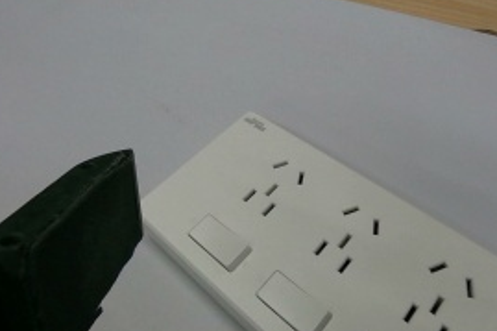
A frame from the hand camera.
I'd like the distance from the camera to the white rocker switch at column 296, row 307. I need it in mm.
158
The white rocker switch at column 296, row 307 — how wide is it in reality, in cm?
1.3
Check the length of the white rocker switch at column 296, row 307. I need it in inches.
1.1
